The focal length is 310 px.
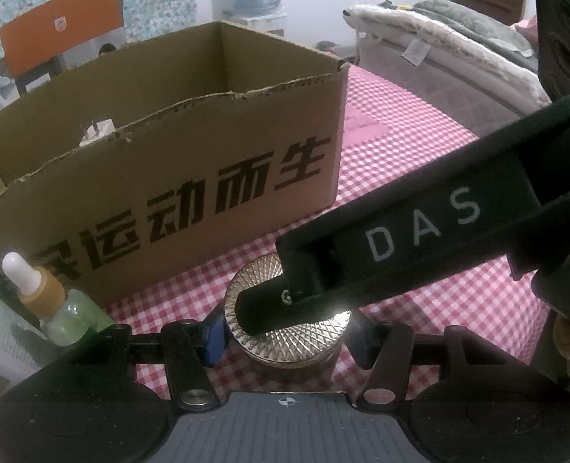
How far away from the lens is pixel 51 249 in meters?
0.130

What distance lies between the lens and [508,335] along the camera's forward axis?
16.0 centimetres

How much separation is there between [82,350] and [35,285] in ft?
0.194

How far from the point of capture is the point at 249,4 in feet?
4.247

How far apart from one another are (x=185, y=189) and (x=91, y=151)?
5.7 centimetres

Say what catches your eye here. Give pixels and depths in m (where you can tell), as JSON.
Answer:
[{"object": "orange box", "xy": [61, 26]}, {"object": "gold patterned lid", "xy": [288, 337], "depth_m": 0.119}, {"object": "green dropper bottle", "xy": [61, 306], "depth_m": 0.116}, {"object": "open cardboard box", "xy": [189, 195], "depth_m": 0.164}]

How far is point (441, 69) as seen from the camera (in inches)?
20.53

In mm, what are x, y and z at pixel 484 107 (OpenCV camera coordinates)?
(392, -247, 480)

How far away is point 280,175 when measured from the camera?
192 mm

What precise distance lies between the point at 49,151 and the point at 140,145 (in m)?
0.241

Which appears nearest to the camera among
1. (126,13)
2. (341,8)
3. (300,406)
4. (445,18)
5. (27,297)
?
(300,406)

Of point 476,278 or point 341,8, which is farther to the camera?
point 341,8

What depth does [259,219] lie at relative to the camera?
0.211 meters

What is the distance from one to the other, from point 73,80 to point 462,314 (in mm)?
400

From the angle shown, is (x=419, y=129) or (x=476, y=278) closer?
(x=476, y=278)

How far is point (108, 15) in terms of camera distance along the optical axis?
70.5 cm

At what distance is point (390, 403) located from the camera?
5.9 centimetres

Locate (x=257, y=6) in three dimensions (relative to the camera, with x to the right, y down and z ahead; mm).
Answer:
(-149, -1186, 1304)
